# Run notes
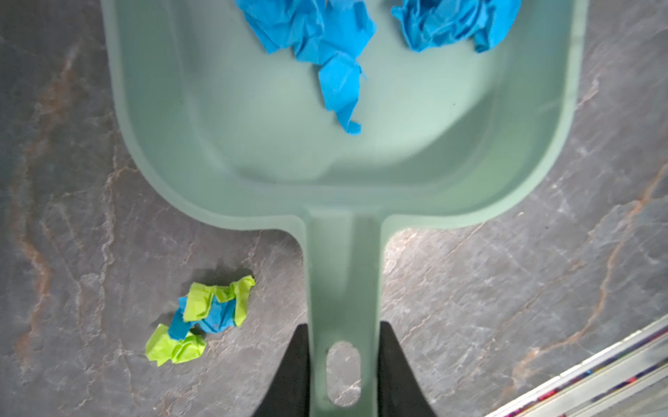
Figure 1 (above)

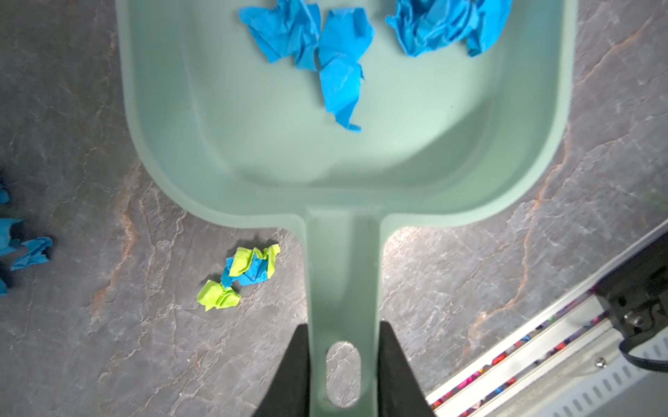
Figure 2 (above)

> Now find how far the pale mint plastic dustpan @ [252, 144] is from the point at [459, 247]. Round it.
7 inches
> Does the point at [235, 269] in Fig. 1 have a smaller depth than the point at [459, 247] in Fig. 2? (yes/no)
yes
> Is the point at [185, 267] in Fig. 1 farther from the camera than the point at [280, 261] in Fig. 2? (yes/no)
no
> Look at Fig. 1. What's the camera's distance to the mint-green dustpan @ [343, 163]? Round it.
4 inches
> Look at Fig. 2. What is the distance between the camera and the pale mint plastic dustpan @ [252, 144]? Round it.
4 inches
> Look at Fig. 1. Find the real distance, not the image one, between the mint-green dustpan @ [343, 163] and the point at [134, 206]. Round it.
4 inches
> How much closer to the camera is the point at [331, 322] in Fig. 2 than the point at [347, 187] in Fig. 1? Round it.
1 inch
